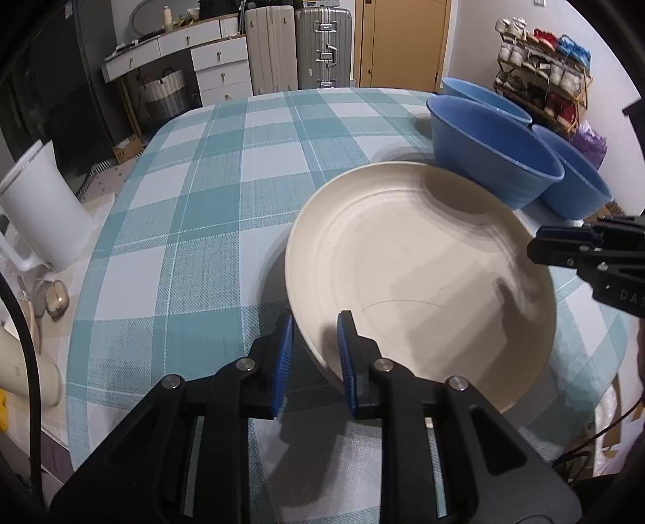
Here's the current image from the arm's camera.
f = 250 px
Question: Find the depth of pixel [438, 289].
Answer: 16.4 cm

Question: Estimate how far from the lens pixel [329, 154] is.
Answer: 27.8 cm

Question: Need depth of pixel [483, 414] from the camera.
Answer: 4.8 cm

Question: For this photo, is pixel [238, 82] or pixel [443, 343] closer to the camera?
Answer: pixel [443, 343]

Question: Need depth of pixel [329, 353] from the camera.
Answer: 12.5 cm

